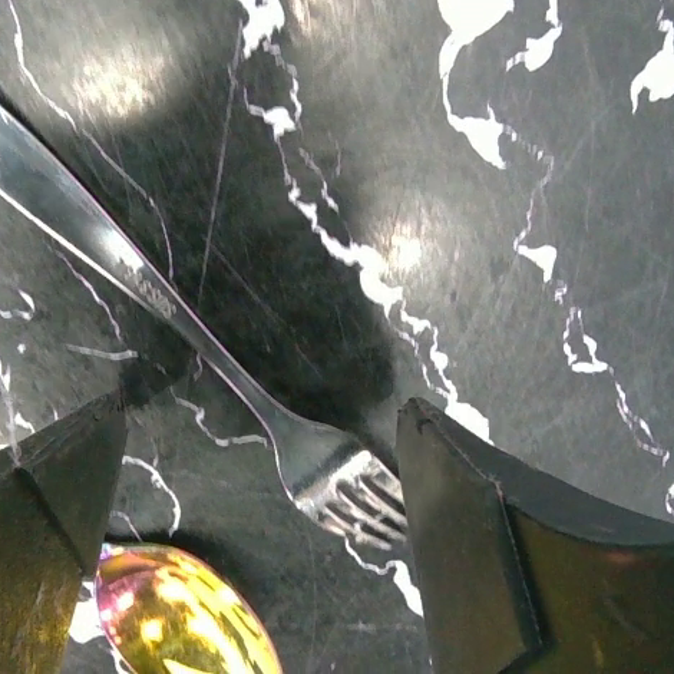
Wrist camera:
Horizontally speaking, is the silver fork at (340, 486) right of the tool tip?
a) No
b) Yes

b) Yes

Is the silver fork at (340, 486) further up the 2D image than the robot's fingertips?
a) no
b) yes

a) no

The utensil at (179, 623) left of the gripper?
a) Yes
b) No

a) Yes

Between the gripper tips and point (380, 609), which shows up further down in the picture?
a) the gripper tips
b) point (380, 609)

b) point (380, 609)

